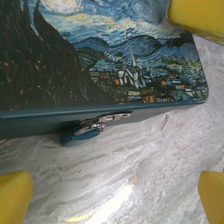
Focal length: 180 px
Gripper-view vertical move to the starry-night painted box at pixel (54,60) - up
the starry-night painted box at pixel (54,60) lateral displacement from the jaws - left by 1.0 inches
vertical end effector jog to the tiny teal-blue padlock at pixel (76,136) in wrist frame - up by 0.1 inches
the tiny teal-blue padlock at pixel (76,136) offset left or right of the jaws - left by 1.0 inches
